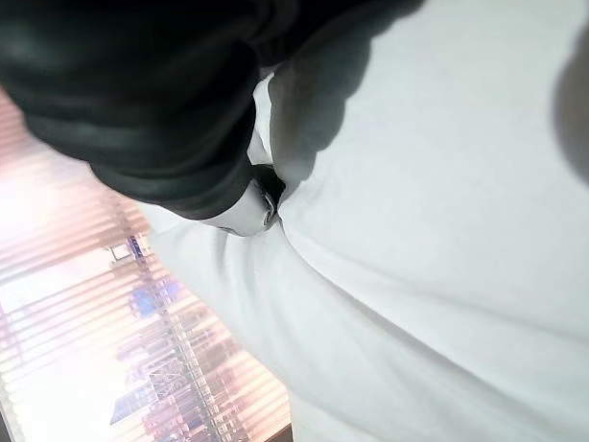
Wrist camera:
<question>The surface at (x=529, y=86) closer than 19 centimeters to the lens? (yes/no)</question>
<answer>yes</answer>
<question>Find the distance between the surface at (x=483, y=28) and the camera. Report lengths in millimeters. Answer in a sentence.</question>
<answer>The depth of the surface at (x=483, y=28) is 80 millimeters.</answer>
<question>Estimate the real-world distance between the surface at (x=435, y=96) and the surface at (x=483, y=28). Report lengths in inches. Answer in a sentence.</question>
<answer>distance from the surface at (x=435, y=96) to the surface at (x=483, y=28) is roughly 0.7 inches</answer>
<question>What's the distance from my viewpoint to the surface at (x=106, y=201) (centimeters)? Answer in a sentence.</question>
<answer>The surface at (x=106, y=201) appears at a camera distance of 99.4 centimeters.</answer>
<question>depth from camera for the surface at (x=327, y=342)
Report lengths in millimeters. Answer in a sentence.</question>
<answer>From the viewpoint of this photo, the surface at (x=327, y=342) is 103 millimeters away.</answer>
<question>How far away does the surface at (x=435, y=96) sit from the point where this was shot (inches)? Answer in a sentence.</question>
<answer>Seen from the camera, the surface at (x=435, y=96) lies at a depth of 3.4 inches.</answer>
